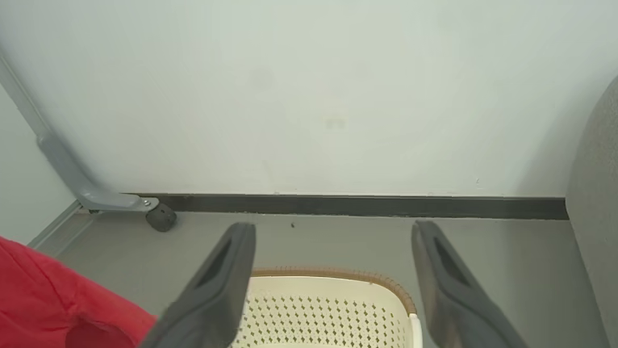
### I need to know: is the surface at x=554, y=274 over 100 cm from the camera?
no

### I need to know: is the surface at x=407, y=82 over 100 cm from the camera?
no

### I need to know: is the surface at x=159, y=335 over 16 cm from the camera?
no

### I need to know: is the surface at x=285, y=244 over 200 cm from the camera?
no

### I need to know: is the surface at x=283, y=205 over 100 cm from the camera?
no

